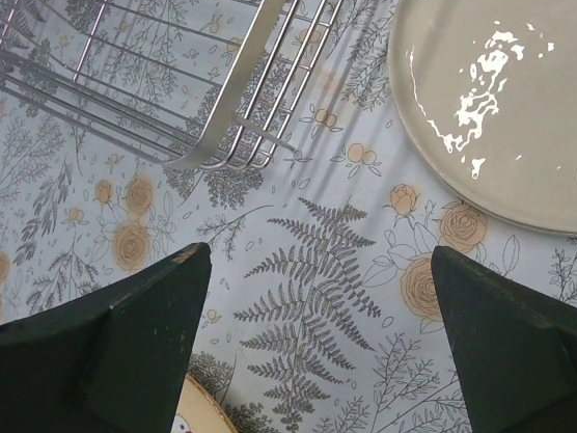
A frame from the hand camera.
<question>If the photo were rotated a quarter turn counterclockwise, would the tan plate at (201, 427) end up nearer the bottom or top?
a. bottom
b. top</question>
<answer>a. bottom</answer>
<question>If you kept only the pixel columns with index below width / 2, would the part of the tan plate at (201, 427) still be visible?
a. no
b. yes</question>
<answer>b. yes</answer>
